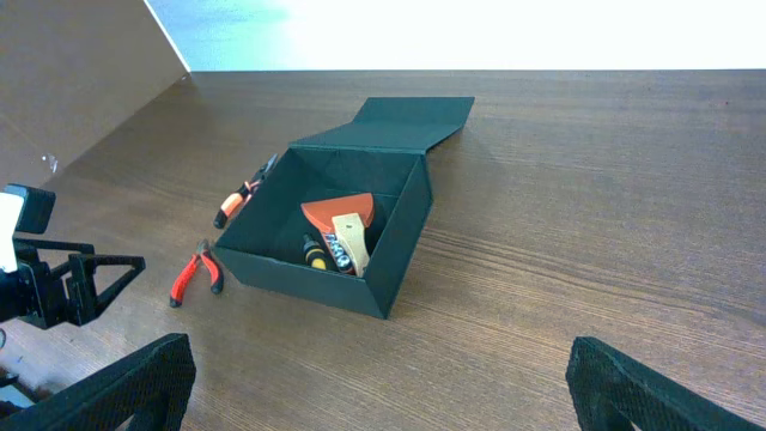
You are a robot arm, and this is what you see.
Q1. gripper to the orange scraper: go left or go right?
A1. left

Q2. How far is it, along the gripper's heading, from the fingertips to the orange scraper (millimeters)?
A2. 374

